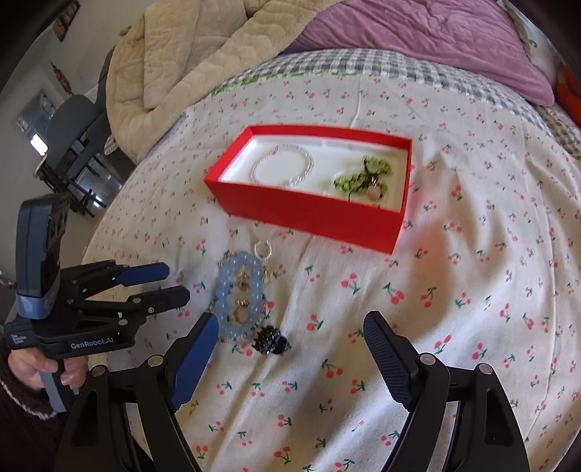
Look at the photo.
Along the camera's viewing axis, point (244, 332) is 0.18 m out.
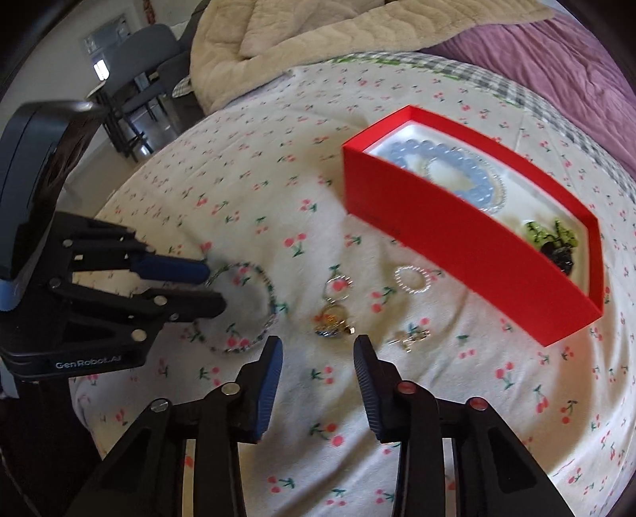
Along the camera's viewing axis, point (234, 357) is 0.13 m out.
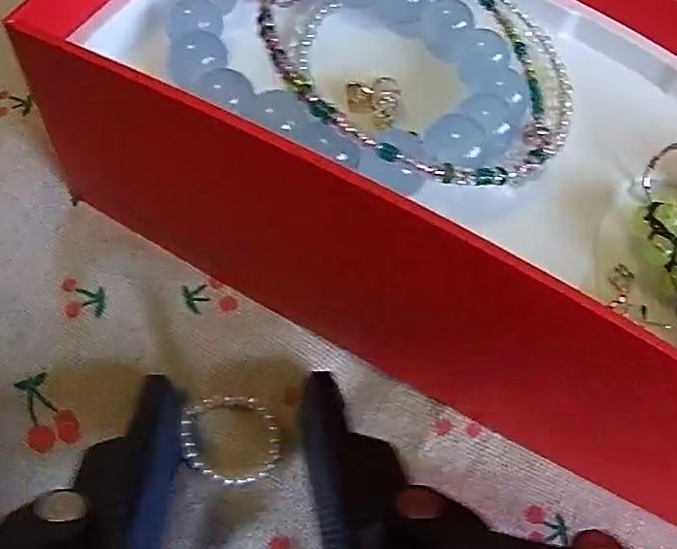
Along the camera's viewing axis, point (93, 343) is 0.12 m out.
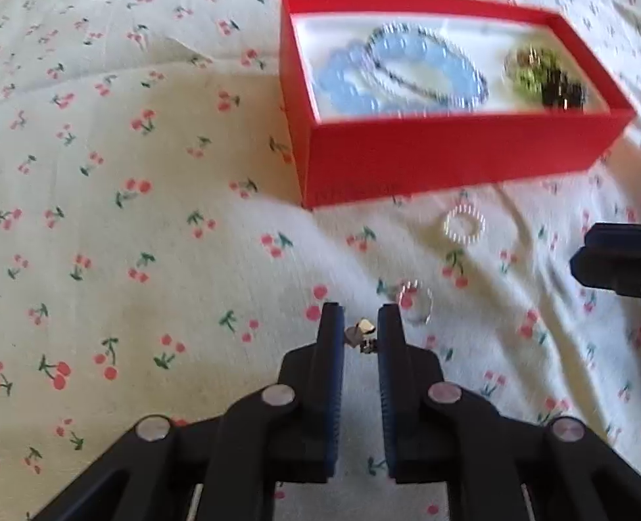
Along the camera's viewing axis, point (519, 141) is 0.16 m out.
